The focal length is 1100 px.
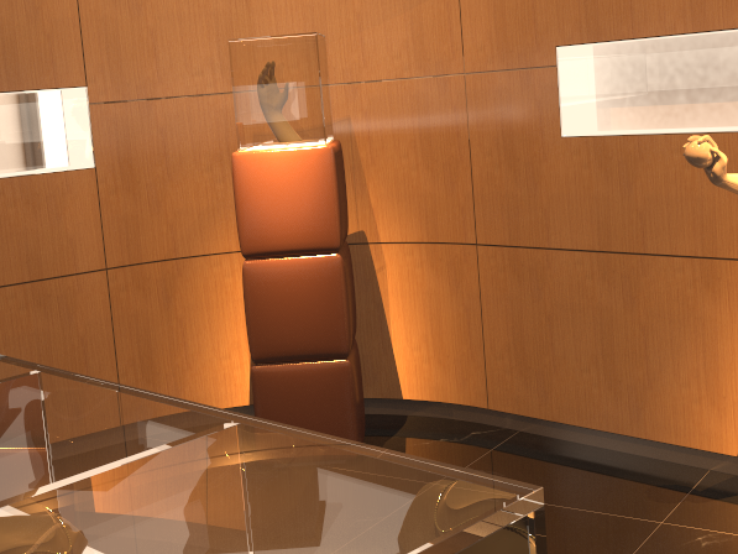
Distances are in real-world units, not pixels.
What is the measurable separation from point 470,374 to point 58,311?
2.06m

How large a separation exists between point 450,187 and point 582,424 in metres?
1.30

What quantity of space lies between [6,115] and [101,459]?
12.9 feet

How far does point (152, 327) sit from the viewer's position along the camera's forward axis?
5.72 metres

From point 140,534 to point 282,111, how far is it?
3659 millimetres

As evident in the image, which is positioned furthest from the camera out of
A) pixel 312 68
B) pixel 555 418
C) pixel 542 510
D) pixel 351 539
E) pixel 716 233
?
pixel 555 418

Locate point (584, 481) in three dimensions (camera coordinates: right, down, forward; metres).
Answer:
(0.92, 0.87, 4.73)

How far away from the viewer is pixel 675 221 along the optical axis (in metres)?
4.57

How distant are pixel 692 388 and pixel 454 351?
1318 millimetres

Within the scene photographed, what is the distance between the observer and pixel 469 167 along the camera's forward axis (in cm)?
531

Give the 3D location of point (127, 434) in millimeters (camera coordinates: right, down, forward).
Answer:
(-384, 250, 1773)

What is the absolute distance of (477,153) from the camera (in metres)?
5.25

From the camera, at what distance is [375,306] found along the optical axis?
18.9 feet

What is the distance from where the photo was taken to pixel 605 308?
4902mm

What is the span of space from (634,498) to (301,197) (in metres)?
1.91

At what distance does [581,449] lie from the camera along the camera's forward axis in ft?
16.8

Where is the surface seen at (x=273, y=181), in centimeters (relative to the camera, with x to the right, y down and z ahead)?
(-42, -43, 488)

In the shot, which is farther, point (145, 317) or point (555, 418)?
point (145, 317)

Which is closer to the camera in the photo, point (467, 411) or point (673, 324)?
point (673, 324)

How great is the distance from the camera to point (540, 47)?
488 cm

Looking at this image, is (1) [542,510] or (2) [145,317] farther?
(2) [145,317]

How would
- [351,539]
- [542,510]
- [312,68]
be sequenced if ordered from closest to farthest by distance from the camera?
[351,539], [542,510], [312,68]

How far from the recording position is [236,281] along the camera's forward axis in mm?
5813
